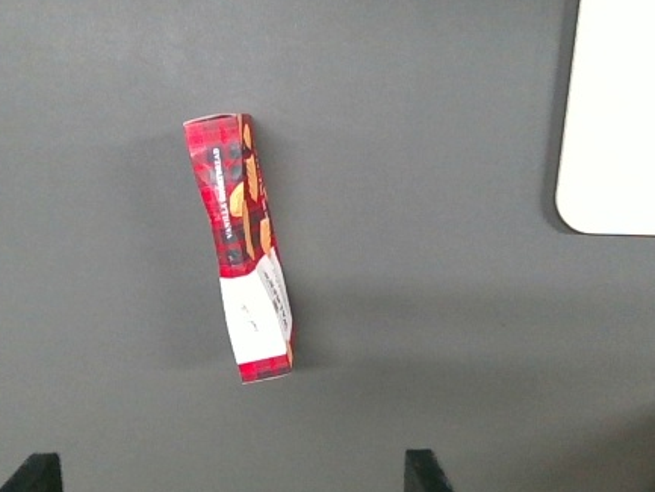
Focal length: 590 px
<question>Now find how far the point at [564, 79] is from the box seen at [239, 247]. Use a full sentence.</question>
<answer>The straight-line distance between the box seen at [239, 247] and the point at [564, 79] is 13.0 inches.</answer>
<question>Compute the depth of the box seen at [239, 247] in camera coordinates. Use a full sentence.</question>
<answer>The distance between the lens and the box seen at [239, 247] is 17.8 inches.</answer>
<question>How far does the point at [389, 417] lie from the point of view of this shot? Use a full sentence.</question>
<answer>Measured from the camera, the point at [389, 417] is 23.5 inches away.</answer>
<question>What depth does the camera see the point at [58, 64] at? Use a full sentence.</question>
<answer>The point at [58, 64] is at a depth of 20.1 inches.</answer>
